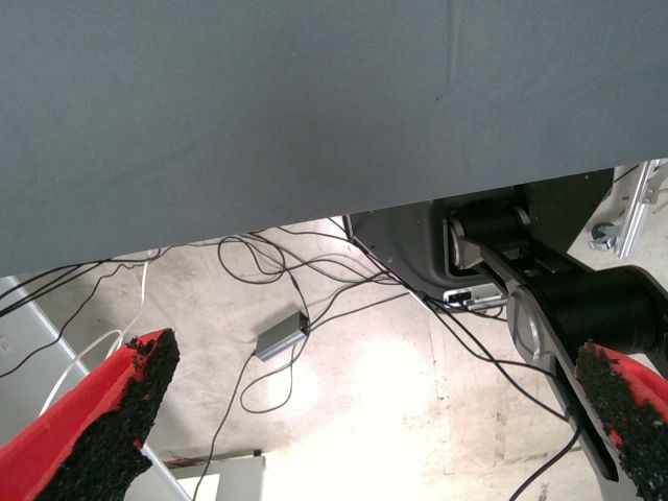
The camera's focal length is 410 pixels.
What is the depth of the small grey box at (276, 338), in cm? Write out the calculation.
Real size ≈ 24.2 cm
Opposite edges: (255, 350), (307, 322)
Size in pixels = √((307 - 255)² + (350 - 322)²) = 59 px
Distance = focal length × real size / size in pixels = 410 × 24.2 / 59 = 168.2 cm
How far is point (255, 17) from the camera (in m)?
0.216
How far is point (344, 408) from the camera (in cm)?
193.0
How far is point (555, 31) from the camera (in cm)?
22.9
